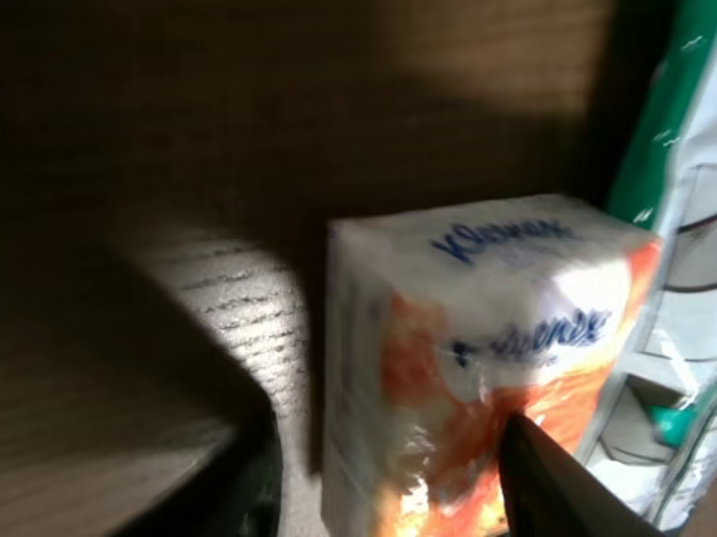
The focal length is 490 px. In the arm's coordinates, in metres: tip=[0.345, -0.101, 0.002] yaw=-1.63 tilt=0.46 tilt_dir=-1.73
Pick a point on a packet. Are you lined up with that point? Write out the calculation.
Packet: pixel (489, 290)
Where the gripper would land: (390, 440)
Error right in the image: about 0.007 m
Error up in the image: about 0.041 m
Image right, in the arm's axes = (cos(yaw), sin(yaw)) = (cos(-1.63), sin(-1.63)) = (-0.059, -0.998)
Image up, in the arm's axes = (-sin(yaw), cos(yaw)) = (0.998, -0.059)
Move = error right * image right + error up * image up = 0.007 * (-0.059, -0.998) + 0.041 * (0.998, -0.059) = (0.041, -0.009) m
Goal = tip + move = (0.345, -0.101) + (0.041, -0.009) = (0.386, -0.110) m
Length of the move = sqrt(0.041^2 + (-0.009)^2) = 0.042 m
Lined up (within 0.02 m)? 0.042 >= 0.02, so no
